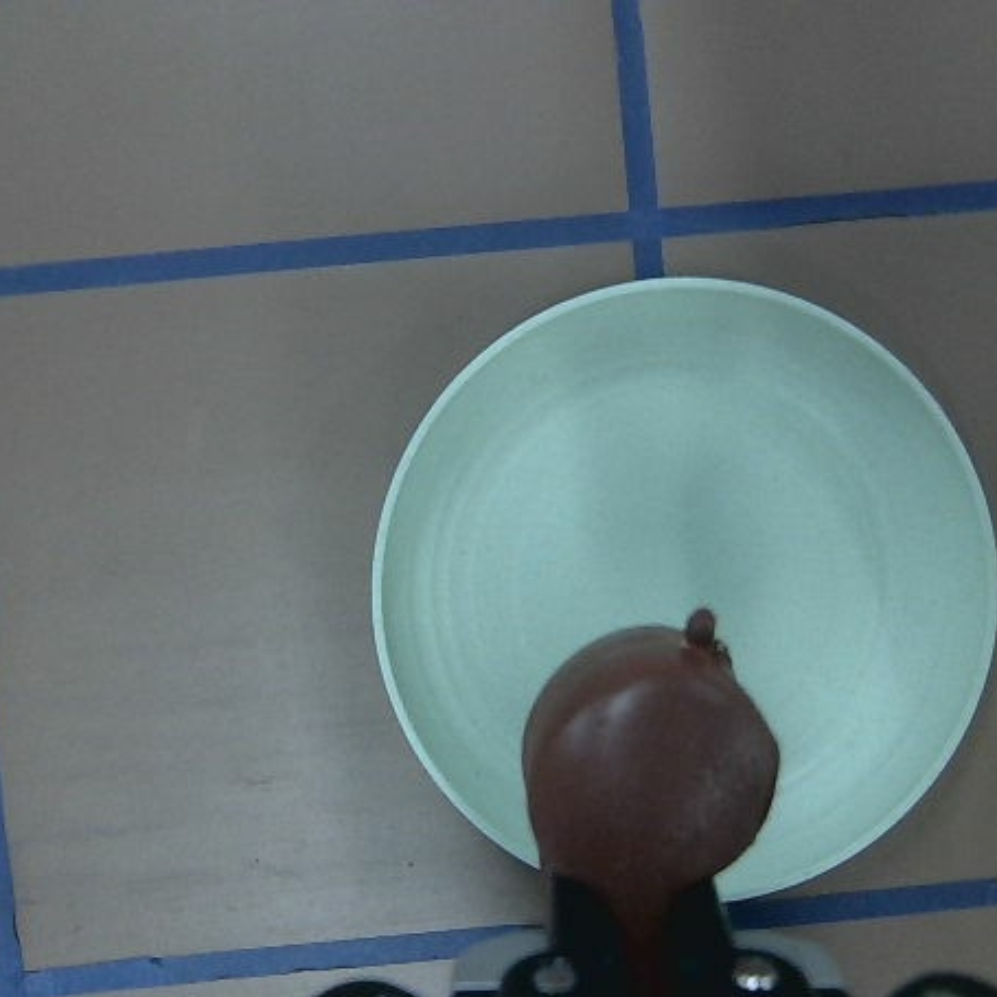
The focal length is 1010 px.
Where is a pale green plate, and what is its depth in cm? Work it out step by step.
Pixel: (673, 448)
Edges: (379, 526), (994, 637)
Size in pixels = sqrt((994 - 379)^2 + (637 - 526)^2) = 625 px
Physical size: about 19.8 cm
Distance from the camera = focal length * physical size / size in pixels = 1010 * 19.8 / 625 = 32.0 cm
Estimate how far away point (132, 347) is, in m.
0.341
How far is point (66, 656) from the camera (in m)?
0.344
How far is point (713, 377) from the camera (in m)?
0.338
